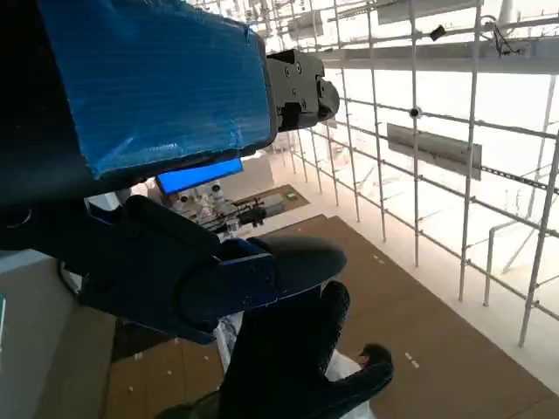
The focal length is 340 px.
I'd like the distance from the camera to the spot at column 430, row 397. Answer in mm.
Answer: 1927 mm
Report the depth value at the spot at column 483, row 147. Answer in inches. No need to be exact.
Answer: 98 in
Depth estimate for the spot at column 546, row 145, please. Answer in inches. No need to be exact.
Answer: 84 in
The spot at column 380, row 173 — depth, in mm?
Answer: 3621 mm
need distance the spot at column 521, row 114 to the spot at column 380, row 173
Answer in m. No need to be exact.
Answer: 1.53 m
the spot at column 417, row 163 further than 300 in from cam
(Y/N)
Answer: N
